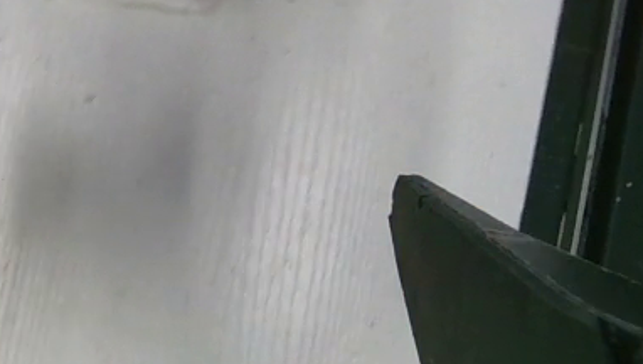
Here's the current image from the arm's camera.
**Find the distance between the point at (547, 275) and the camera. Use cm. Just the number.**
9.8

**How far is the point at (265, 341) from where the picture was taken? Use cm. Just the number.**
28.1

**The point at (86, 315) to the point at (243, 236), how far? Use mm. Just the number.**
64

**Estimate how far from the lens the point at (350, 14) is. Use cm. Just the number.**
27.9

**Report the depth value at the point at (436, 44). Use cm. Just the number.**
28.9

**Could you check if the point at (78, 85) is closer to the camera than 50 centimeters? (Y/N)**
Y

